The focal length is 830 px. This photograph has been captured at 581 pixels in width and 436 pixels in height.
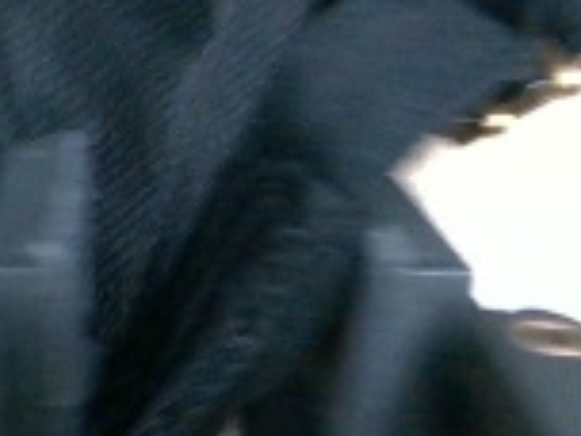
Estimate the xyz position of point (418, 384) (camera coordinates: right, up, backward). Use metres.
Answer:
(0.011, -0.015, -0.080)

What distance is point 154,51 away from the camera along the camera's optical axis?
0.368 ft

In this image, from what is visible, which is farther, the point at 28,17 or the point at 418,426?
the point at 28,17

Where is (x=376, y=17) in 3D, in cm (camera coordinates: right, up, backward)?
(1.0, 2.5, -10.6)

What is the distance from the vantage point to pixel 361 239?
8.1 centimetres

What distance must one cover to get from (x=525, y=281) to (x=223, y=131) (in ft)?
0.137

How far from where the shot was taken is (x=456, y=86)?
10.2 centimetres

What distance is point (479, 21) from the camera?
0.347 feet

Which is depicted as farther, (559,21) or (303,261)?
(559,21)

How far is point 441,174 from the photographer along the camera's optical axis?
10.9 cm

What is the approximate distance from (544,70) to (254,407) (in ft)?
0.176

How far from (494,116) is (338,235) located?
3.5 cm

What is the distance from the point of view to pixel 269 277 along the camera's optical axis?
0.279 feet

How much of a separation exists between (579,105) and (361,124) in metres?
0.031

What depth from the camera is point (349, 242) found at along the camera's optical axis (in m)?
0.082

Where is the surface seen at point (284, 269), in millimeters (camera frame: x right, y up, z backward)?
(-1, -5, -84)

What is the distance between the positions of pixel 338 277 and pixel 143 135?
0.128 feet

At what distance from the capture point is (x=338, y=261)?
83 mm

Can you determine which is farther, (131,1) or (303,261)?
(131,1)

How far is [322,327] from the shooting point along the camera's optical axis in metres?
0.086
